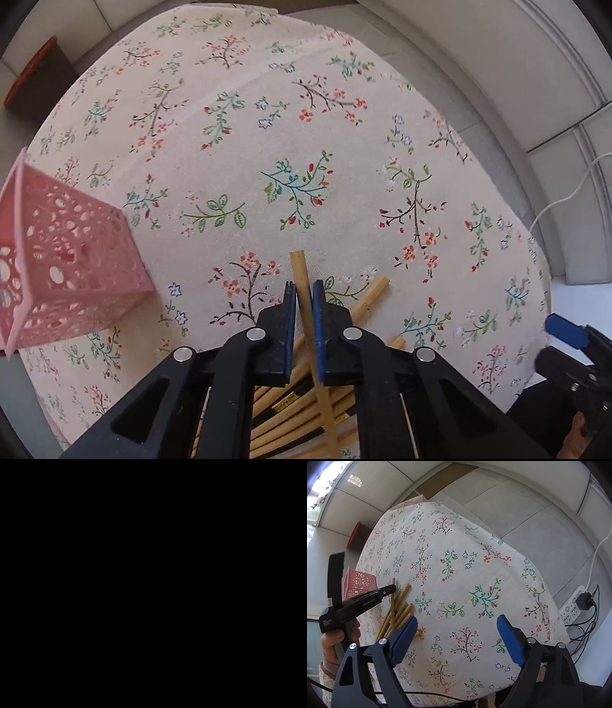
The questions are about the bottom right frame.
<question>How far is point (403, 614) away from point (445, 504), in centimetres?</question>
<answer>roughly 65.9 centimetres</answer>
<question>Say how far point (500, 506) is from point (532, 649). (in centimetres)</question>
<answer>The distance is about 58.0 centimetres.</answer>
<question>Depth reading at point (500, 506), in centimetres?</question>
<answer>Approximately 43.1 centimetres.</answer>
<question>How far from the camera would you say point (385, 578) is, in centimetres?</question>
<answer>27.6 centimetres.</answer>
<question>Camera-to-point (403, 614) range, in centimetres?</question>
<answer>The depth is 21.6 centimetres.</answer>
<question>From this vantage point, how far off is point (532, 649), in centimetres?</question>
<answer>The camera is 5.9 centimetres from point (532, 649).</answer>
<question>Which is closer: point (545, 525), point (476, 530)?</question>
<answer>Point (476, 530), it seems.</answer>
